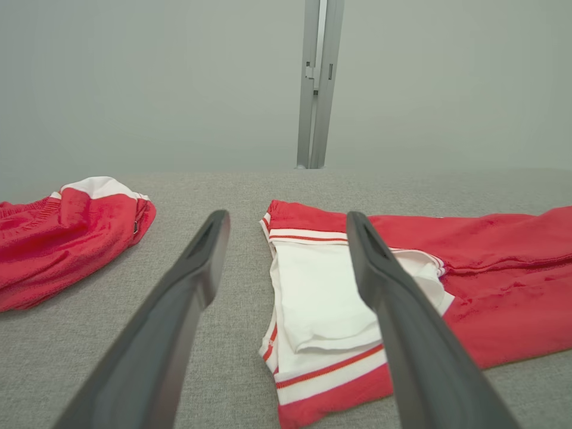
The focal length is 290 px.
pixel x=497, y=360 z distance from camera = 0.209m
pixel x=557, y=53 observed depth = 0.722m
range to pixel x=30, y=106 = 0.641m
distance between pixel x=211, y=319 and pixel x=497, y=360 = 0.214m
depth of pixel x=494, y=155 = 0.868m
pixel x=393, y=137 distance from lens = 0.795m
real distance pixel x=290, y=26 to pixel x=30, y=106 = 0.634m
